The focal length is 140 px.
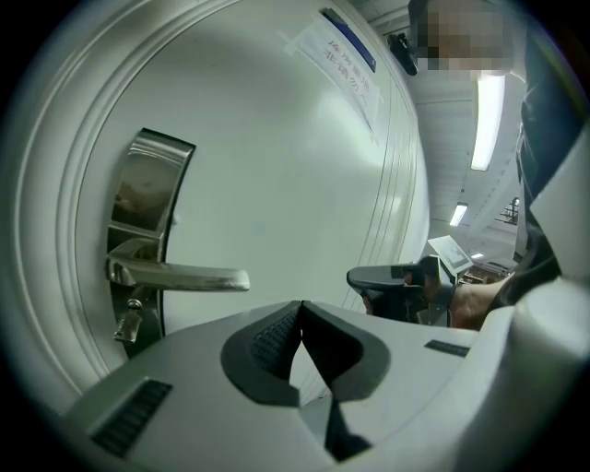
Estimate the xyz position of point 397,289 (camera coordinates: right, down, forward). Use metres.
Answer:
(0.133, 0.072, 0.153)

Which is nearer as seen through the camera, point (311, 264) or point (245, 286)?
point (245, 286)

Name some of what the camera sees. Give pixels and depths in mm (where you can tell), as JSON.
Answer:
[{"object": "key", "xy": [127, 324]}, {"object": "white door", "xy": [277, 185], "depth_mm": 199}, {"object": "lever handle", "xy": [185, 276], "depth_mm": 95}, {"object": "lock", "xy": [152, 314]}]

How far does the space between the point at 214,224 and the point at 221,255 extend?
4.3 centimetres

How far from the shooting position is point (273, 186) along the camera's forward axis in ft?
0.64

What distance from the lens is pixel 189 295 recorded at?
0.15m

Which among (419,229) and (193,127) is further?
(419,229)

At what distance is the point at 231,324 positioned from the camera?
6.5 cm

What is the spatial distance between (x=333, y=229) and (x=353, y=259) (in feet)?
0.48

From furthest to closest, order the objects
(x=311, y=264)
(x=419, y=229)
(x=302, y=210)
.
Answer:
1. (x=419, y=229)
2. (x=311, y=264)
3. (x=302, y=210)

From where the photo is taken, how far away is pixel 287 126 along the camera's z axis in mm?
185

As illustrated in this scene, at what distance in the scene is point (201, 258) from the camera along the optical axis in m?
0.15

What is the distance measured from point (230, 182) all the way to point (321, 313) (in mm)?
171

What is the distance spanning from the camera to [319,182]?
0.25 meters

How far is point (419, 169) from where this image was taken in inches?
35.29

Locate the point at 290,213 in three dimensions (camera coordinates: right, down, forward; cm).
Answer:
(-1.0, -3.4, 22.3)

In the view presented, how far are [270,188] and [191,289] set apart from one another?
0.16m

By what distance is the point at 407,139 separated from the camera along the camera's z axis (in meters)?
0.58
